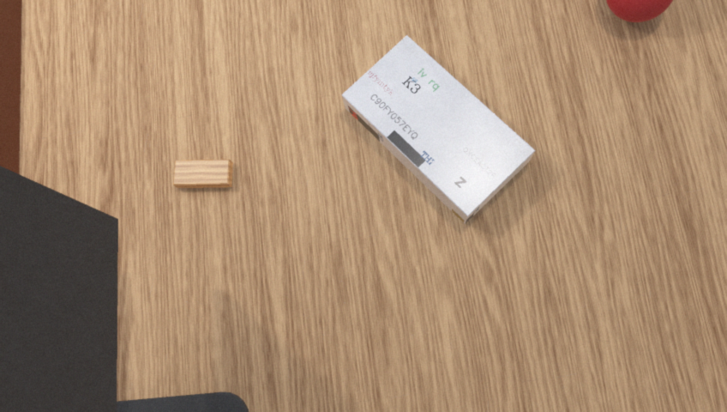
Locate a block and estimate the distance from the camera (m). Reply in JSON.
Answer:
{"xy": [203, 173], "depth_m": 0.622}

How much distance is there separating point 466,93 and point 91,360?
404 mm

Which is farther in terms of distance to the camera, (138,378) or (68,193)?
(68,193)

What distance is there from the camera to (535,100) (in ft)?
2.053

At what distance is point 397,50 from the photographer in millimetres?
613

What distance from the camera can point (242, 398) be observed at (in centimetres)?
58.0

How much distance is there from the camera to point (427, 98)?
59.8cm

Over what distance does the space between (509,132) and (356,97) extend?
6.04 inches

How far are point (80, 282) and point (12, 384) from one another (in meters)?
0.101

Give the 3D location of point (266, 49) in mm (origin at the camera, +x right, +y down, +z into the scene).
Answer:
(-106, -171, 664)

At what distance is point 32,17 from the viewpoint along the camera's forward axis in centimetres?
69.8

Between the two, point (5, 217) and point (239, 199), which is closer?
point (5, 217)

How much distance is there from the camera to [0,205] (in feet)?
1.218

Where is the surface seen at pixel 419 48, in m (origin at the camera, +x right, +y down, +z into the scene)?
(0.056, -0.158, 0.611)

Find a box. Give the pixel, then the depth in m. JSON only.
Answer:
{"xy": [437, 129], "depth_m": 0.590}

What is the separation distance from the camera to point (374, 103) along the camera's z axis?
0.601 m

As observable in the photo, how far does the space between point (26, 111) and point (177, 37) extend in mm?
184

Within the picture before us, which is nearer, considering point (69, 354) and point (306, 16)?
point (69, 354)

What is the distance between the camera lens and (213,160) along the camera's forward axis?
624 mm
